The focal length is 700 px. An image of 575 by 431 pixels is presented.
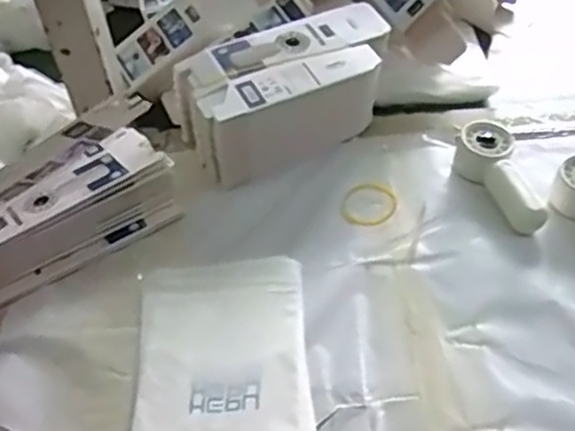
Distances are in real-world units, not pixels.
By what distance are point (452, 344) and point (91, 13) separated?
399mm

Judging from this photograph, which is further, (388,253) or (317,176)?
(317,176)

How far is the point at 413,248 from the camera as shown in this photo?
21.87 inches

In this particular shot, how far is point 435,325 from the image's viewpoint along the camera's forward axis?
0.504 meters

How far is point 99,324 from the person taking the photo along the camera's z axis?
530 millimetres

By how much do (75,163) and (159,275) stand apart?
0.130 metres

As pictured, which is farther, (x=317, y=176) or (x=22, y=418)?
(x=317, y=176)

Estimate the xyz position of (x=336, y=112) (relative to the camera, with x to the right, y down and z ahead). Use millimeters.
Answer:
(46, -96, 646)

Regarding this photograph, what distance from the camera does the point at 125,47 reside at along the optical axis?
0.710m

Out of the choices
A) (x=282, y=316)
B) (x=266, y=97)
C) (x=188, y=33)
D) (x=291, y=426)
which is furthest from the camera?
(x=188, y=33)

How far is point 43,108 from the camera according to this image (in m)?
0.668

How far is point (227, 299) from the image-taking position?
536 mm

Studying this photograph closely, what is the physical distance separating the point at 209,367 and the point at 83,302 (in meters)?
0.124

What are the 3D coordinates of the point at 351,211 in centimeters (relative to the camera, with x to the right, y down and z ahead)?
(5.5, -0.3, 59.4)

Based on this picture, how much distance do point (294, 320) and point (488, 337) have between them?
0.463 feet

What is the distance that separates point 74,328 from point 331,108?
0.294 metres

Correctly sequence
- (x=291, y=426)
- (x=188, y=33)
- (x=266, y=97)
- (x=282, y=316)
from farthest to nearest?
1. (x=188, y=33)
2. (x=266, y=97)
3. (x=282, y=316)
4. (x=291, y=426)

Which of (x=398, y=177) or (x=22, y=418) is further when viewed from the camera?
(x=398, y=177)

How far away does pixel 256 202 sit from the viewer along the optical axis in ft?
2.002

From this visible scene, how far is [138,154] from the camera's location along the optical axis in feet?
1.987

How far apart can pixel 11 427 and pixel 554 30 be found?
698 millimetres

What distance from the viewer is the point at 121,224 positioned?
1.914ft

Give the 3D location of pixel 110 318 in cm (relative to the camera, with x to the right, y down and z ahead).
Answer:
(-13.4, 7.8, 53.2)
